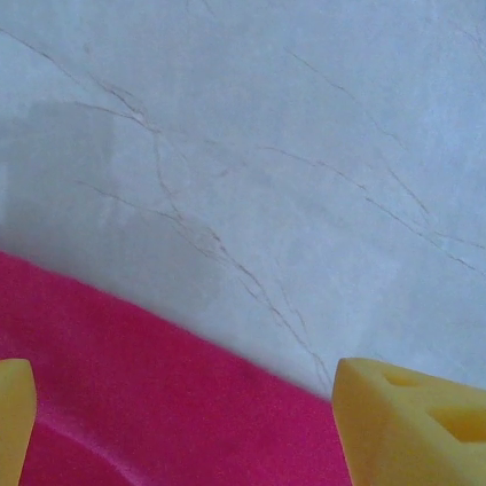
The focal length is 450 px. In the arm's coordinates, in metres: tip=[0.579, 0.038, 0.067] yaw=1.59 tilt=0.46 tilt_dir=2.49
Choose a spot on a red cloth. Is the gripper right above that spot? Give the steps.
Red cloth: pixel (147, 405)
Going straight down, the gripper lands at: (143, 321)
Error right in the picture ≈ 0.001 m
Error up in the picture ≈ -0.026 m
Picture right, in the arm's axes = (cos(yaw), sin(yaw)) = (cos(1.59), sin(1.59)) = (-0.019, 1.000)
Picture up, in the arm's axes = (-sin(yaw), cos(yaw)) = (-1.000, -0.019)
Move = error right · picture right + error up · picture up = 0.001 · (-0.019, 1.000) + (-0.026) · (-1.000, -0.019) = (0.026, 0.001) m
Target = tip + move = (0.579, 0.038) + (0.026, 0.001) = (0.605, 0.039) m
Length of the move = √(0.026² + 0.001²) = 0.026 m
Lined up (within 0.02 m)? 0.026 ≥ 0.02, so no
